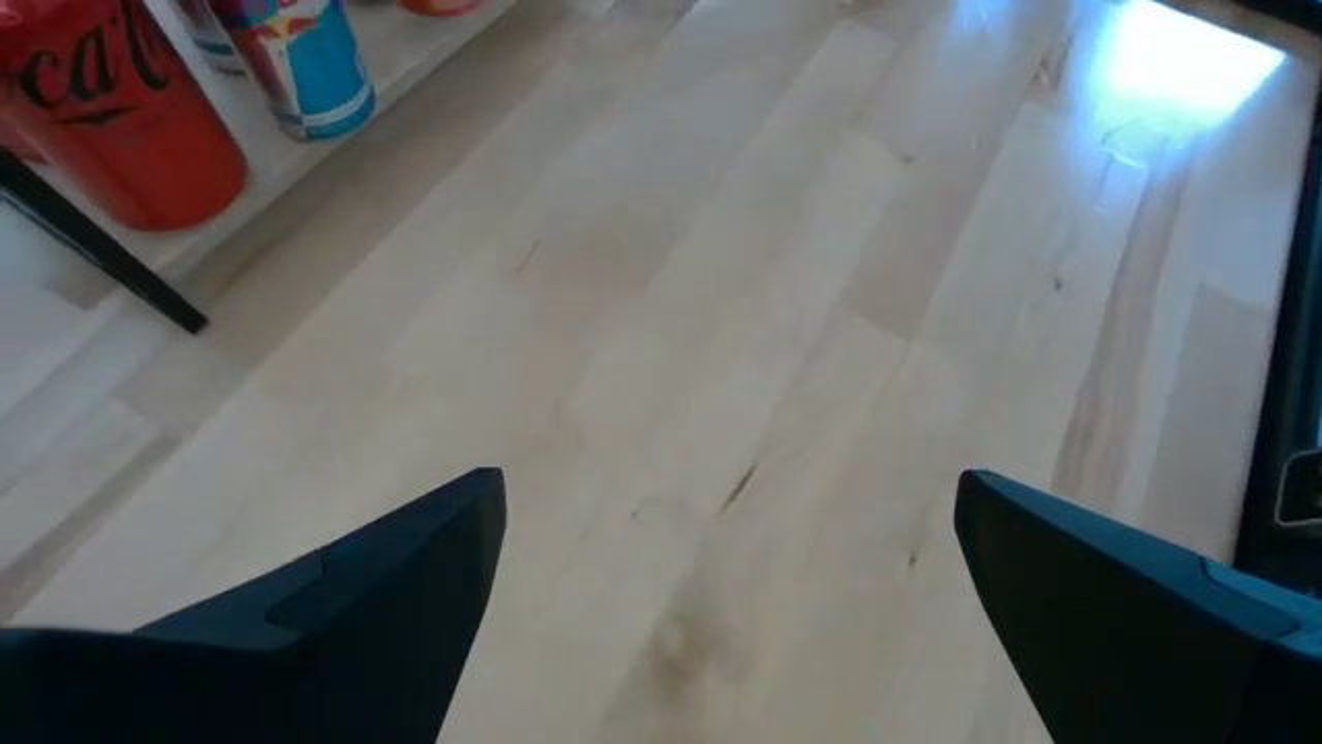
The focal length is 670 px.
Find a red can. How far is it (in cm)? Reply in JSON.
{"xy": [104, 100], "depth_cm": 24.6}
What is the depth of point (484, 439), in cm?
32.9
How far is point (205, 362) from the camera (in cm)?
33.5
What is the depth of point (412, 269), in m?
0.366
